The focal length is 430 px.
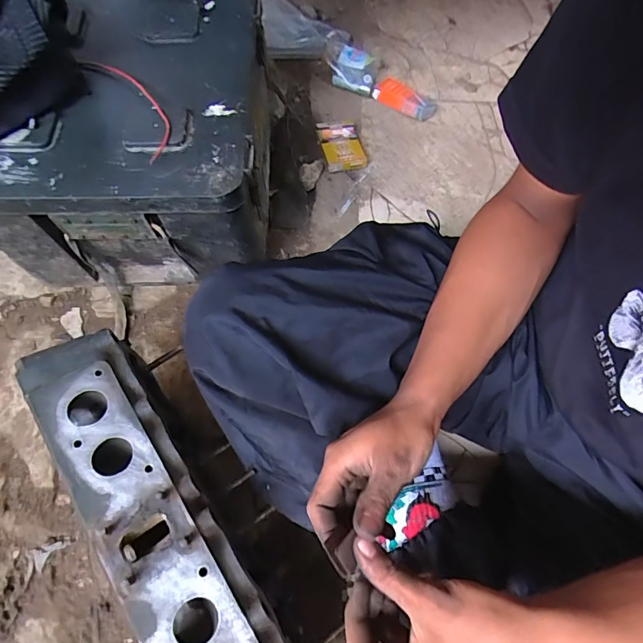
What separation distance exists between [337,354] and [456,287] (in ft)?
0.42

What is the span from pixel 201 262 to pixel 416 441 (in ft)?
1.31

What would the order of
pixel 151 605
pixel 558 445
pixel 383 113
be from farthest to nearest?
pixel 383 113 → pixel 558 445 → pixel 151 605

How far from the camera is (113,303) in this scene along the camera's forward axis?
25.95 inches

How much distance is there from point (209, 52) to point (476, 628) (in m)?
0.64

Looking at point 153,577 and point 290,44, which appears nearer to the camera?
point 153,577

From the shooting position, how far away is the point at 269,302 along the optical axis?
39.2 cm

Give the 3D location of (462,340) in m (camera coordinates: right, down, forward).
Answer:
(0.128, 0.017, 0.388)

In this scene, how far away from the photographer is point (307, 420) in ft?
1.33

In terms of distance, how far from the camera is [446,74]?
0.84 metres

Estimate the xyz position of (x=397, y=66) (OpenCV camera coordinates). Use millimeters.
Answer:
(150, -501, 842)

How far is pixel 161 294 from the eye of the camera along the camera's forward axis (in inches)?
26.38

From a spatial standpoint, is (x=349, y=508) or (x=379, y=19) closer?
(x=349, y=508)

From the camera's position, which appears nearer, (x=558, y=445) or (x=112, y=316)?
(x=558, y=445)

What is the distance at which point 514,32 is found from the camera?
34.24 inches

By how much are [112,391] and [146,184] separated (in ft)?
0.73

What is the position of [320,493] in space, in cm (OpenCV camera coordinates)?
(-0.1, 13.6, 34.0)

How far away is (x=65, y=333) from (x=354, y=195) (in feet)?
1.67

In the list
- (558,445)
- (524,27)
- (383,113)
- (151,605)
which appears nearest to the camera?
(151,605)

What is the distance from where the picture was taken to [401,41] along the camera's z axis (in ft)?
2.88

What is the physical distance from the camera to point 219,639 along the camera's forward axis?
1.140 feet

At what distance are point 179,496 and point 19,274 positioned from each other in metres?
0.52

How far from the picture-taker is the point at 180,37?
54.4 cm
